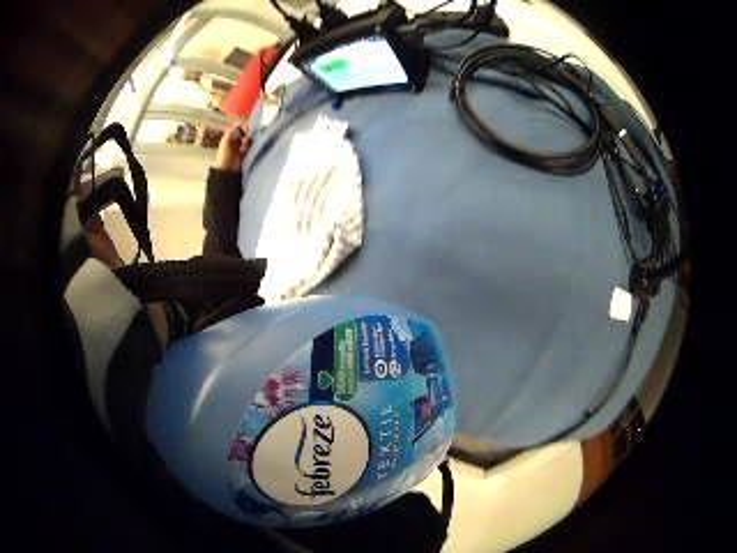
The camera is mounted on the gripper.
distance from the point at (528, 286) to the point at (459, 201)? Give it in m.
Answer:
They're about 0.092 m apart.
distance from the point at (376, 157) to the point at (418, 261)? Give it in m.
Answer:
They're about 0.120 m apart.
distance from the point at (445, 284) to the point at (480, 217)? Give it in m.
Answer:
They're about 0.064 m apart.
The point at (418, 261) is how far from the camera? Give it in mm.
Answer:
It's 160 mm away.
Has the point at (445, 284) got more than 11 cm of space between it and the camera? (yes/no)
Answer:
Yes.
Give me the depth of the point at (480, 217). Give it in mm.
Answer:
I'd say 132 mm.
